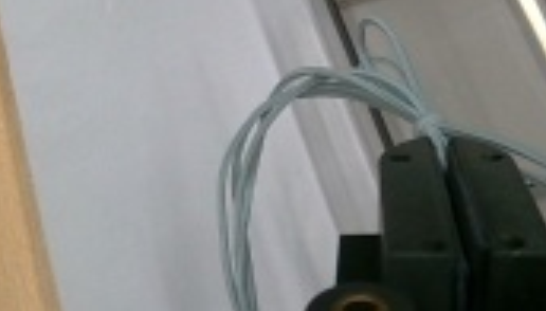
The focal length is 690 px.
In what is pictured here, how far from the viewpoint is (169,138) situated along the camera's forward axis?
0.189 m

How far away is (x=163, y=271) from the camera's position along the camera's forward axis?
0.178 meters

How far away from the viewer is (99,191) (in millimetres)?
186

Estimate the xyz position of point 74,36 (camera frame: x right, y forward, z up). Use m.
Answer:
(-0.054, 0.201, 0.033)

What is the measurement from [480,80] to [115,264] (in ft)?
0.354

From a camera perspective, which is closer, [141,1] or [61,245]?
[61,245]

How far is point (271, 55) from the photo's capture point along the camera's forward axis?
194mm

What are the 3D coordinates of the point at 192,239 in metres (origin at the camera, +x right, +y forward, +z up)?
(-0.020, 0.180, -0.021)

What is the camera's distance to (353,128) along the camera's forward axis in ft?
0.608

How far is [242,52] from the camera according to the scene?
0.195 m

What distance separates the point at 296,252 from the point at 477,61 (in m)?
0.073

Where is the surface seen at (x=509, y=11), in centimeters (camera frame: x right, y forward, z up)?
(6.9, 19.3, 4.2)

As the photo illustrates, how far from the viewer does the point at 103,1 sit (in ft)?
0.669

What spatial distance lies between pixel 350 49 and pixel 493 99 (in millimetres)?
49

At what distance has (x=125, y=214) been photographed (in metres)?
0.184

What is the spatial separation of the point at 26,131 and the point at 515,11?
13.9 centimetres

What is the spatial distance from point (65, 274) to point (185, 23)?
0.074 meters

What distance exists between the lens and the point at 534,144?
0.180m
